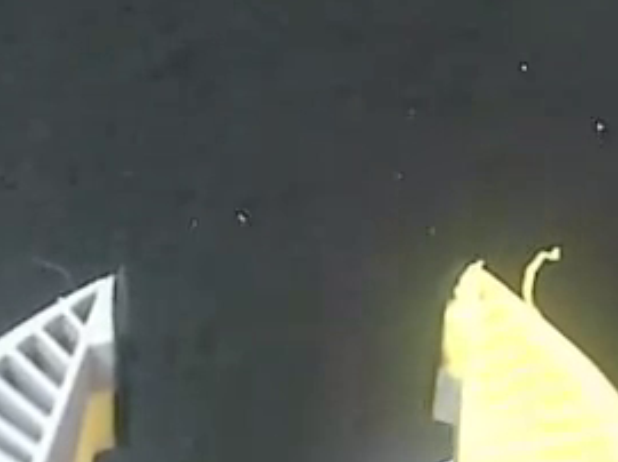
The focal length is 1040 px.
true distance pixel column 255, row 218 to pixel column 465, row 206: 5cm
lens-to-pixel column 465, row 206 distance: 24cm
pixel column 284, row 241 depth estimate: 22cm
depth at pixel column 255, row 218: 23cm
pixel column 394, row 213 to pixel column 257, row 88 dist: 4cm
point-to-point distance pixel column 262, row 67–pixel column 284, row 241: 5cm
